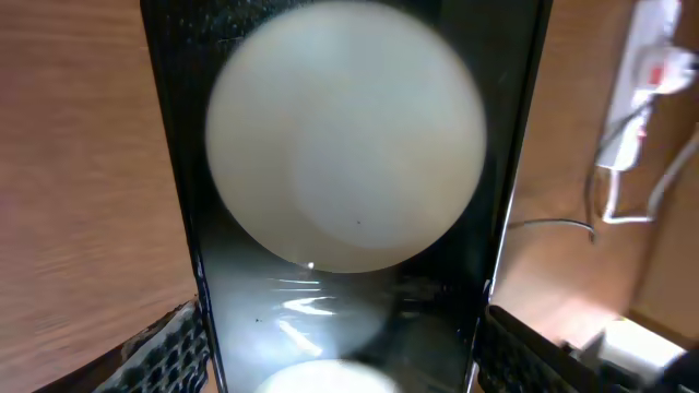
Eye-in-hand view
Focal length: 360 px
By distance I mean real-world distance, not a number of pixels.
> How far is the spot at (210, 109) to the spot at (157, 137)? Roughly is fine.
14 centimetres
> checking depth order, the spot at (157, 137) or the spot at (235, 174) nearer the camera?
the spot at (235, 174)
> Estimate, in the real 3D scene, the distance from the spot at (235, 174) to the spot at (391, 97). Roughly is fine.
4 centimetres
